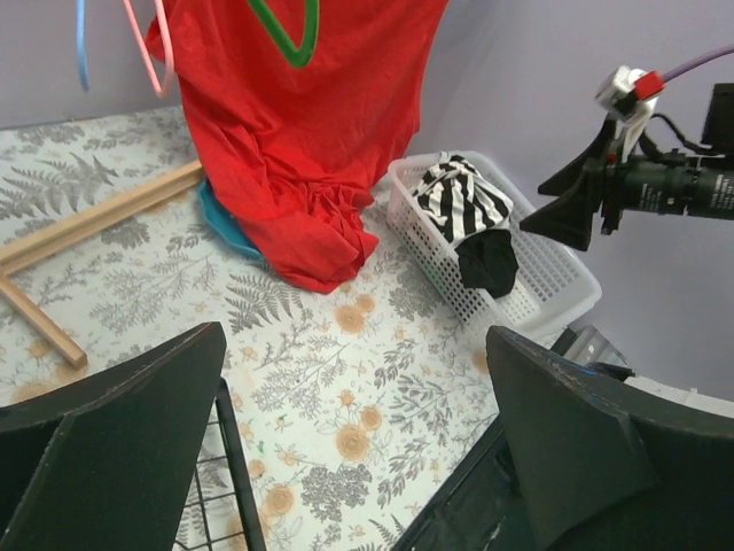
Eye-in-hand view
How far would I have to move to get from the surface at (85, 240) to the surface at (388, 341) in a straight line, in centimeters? approx. 40.8 cm
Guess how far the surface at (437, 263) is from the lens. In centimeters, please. approx. 69.1 cm
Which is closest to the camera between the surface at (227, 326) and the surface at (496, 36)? the surface at (227, 326)
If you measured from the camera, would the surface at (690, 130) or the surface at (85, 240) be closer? the surface at (85, 240)
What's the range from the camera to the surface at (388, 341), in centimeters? approx. 63.5 cm
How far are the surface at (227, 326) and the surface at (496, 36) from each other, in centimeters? approx. 65.1 cm
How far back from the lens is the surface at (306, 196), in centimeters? approx. 67.5 cm
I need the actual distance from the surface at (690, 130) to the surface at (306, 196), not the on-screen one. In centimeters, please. approx. 55.4 cm
